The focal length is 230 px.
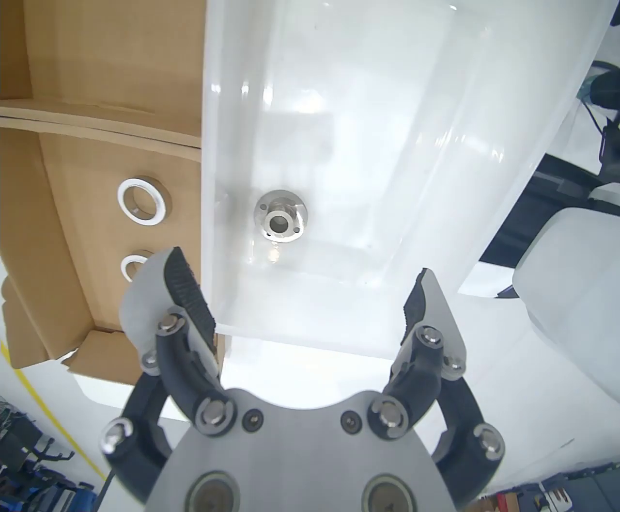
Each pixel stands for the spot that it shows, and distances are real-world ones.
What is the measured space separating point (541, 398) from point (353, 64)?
9.287ft

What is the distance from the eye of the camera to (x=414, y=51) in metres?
0.175

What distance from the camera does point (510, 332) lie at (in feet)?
4.161

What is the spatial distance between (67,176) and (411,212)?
1.206ft

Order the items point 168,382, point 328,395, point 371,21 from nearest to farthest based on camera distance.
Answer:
point 168,382 < point 371,21 < point 328,395

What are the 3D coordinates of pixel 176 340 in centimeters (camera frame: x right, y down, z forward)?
(-4.1, 2.6, 7.4)

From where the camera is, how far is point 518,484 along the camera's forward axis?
9.509 feet

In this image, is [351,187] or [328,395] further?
[328,395]

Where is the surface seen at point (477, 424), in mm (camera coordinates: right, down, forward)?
(52, 48, 64)

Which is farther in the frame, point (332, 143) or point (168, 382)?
point (332, 143)

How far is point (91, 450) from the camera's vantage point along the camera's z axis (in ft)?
7.678

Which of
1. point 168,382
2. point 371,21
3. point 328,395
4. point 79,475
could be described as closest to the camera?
point 168,382

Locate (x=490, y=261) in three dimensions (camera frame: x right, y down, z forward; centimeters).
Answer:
(54.5, 0.6, 64.8)

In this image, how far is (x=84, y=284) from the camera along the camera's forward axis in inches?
11.84

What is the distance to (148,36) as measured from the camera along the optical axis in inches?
6.68

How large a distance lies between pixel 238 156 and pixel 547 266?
40.3cm

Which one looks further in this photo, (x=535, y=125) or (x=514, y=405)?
(x=514, y=405)

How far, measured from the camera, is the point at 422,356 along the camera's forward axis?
0.244 ft

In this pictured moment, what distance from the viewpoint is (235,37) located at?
12.7 cm

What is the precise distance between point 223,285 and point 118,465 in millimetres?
177

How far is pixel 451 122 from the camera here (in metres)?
0.201

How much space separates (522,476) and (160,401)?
5.146 meters

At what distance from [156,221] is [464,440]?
282mm
